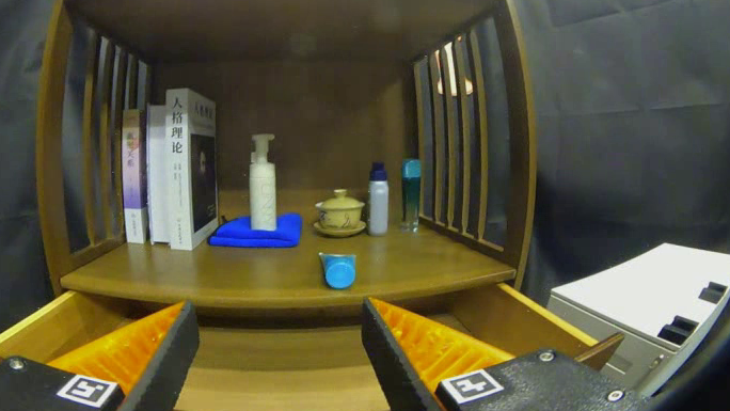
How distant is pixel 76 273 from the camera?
0.284 meters

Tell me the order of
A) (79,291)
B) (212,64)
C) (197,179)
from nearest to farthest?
(79,291), (197,179), (212,64)

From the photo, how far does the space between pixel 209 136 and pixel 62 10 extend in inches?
13.36

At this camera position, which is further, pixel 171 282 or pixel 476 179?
pixel 476 179

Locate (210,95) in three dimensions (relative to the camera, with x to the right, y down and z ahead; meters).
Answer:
(-0.282, -0.234, 0.574)

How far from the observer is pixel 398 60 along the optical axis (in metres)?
0.636

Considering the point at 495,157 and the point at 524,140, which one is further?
the point at 495,157

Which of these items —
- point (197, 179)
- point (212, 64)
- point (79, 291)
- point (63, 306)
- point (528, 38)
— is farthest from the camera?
point (528, 38)

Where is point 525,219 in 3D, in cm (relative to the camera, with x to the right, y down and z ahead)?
(18.2, 2.3, 36.4)

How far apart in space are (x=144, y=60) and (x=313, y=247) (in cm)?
46.6

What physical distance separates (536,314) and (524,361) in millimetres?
265

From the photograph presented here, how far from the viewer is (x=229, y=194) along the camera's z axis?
615mm

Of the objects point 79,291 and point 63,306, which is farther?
point 79,291

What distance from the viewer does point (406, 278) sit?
0.384 m

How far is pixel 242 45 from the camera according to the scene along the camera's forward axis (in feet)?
1.570

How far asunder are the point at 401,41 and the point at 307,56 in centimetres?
17.8

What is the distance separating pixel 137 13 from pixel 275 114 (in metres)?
0.348

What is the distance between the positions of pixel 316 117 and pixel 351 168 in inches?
5.09

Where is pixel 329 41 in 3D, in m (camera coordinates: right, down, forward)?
(-0.046, -0.298, 0.498)

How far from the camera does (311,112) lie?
63.3cm

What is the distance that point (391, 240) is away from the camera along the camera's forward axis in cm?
55.2

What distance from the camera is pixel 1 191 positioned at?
0.515 meters

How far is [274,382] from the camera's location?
1.079 ft
